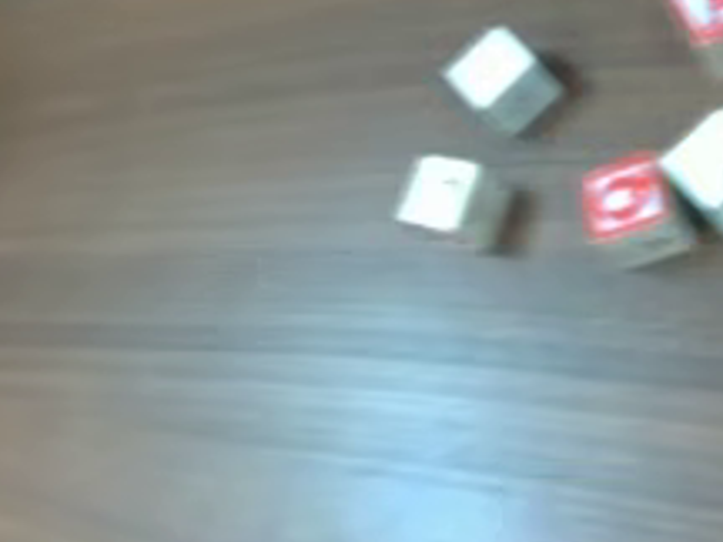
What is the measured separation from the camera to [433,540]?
436 millimetres

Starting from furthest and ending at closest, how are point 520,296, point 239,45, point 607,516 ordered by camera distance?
1. point 239,45
2. point 520,296
3. point 607,516

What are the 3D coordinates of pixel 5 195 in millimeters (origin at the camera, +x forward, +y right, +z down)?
(693, -228, -49)

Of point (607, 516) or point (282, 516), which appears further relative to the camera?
point (282, 516)

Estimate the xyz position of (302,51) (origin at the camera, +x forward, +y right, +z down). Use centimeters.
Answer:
(58.4, -3.2, -12.0)

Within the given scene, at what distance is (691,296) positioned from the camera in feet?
1.35

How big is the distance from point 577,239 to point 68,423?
294mm

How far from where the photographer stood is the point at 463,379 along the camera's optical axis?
0.46m

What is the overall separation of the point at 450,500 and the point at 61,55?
43.4 centimetres

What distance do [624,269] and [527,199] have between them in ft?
0.19

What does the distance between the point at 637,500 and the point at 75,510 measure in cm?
29.4

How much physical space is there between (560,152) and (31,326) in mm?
330

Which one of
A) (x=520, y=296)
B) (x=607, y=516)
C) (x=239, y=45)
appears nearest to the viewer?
(x=607, y=516)

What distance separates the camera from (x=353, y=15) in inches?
22.49

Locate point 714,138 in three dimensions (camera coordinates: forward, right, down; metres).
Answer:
(0.394, 0.129, -0.049)

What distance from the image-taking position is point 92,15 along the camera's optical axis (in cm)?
71.4

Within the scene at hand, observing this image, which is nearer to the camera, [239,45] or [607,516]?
[607,516]

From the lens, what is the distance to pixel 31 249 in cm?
65.6

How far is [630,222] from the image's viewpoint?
40.4cm

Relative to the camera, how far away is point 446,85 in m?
0.52

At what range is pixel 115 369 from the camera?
1.891 feet

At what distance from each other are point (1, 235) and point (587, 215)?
0.41 m
